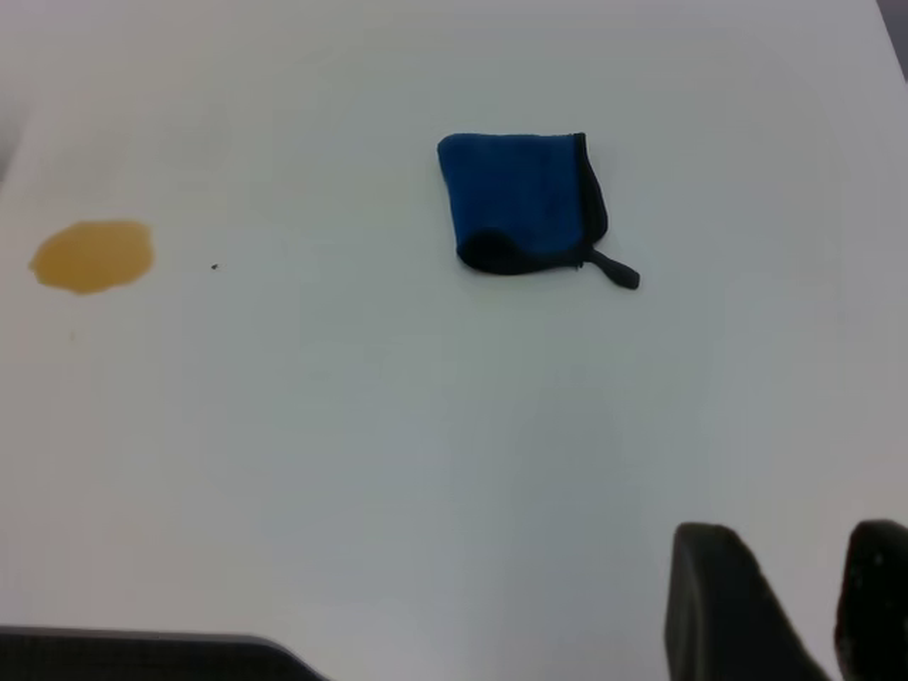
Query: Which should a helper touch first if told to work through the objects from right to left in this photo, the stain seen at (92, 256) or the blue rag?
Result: the blue rag
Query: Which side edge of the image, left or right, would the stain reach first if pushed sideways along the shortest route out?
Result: left
